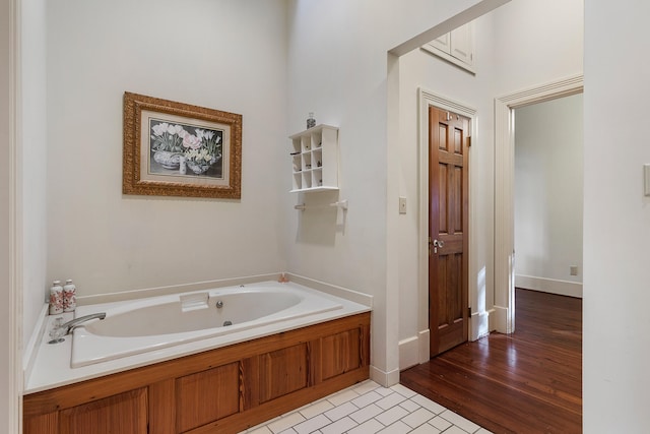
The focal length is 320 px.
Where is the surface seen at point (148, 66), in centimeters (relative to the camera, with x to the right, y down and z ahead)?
(-137, -117, 247)

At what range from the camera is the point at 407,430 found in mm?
1670

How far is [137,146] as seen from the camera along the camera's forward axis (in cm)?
241

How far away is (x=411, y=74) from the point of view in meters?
2.46

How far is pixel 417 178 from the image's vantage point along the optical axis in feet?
8.18

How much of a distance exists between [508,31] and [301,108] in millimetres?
2177

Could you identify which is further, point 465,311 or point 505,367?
point 465,311

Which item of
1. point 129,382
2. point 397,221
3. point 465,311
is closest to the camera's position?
point 129,382

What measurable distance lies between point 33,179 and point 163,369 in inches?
46.4

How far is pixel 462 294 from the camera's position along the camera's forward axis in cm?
285

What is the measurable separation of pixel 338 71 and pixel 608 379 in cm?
242

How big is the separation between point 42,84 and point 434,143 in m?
2.68

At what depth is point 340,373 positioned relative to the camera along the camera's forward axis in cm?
209

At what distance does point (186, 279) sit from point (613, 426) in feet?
8.86

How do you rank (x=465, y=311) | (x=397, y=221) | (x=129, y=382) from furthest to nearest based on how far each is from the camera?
1. (x=465, y=311)
2. (x=397, y=221)
3. (x=129, y=382)

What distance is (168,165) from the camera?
2.56 meters

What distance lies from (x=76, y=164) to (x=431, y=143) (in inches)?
103

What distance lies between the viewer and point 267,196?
3.11 metres

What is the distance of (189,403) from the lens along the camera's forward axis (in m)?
1.54

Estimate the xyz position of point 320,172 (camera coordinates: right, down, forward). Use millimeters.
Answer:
(-37, -365, 2592)

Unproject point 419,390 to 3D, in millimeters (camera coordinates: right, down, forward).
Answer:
(621, 1136, 2076)

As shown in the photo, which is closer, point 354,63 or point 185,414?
point 185,414

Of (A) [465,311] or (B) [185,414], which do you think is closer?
(B) [185,414]
